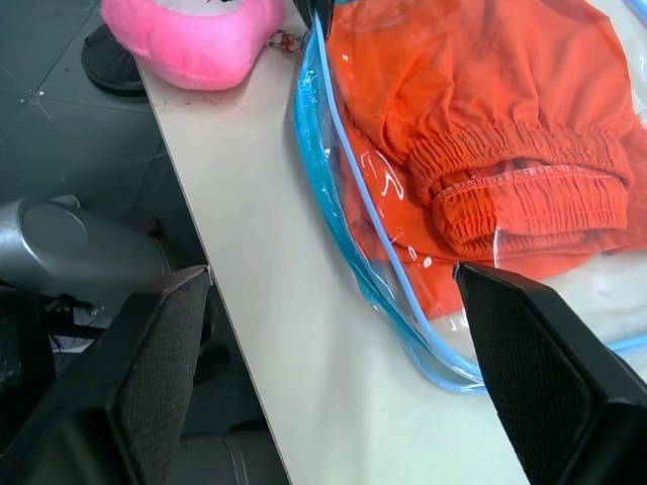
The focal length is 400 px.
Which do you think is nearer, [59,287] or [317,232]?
[317,232]

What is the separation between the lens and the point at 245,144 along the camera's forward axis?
0.244 m

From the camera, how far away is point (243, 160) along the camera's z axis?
240 millimetres

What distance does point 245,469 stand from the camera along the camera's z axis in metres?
0.333

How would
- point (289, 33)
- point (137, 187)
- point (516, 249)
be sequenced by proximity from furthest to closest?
point (137, 187), point (289, 33), point (516, 249)

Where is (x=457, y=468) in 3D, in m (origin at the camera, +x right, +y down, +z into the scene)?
(0.063, 0.104, 0.180)

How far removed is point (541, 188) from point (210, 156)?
179 mm

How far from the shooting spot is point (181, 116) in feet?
0.813

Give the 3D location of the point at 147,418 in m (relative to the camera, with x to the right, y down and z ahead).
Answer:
(-0.028, 0.029, 0.064)

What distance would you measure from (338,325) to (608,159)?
161 millimetres

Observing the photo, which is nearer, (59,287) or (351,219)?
(351,219)

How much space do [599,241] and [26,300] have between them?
1.258 ft

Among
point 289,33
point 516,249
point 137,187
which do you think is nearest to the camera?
point 516,249

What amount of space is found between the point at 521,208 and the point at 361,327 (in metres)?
0.097

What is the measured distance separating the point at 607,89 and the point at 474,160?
10.8 centimetres

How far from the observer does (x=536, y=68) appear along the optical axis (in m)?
0.225

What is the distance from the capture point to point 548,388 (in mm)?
65

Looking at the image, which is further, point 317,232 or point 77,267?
point 77,267

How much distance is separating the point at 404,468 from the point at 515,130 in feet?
0.561

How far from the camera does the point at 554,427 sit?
0.063m

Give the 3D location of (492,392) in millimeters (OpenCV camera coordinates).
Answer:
(37, 32, 84)

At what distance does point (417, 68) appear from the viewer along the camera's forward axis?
22.0 centimetres

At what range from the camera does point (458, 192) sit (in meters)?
0.189
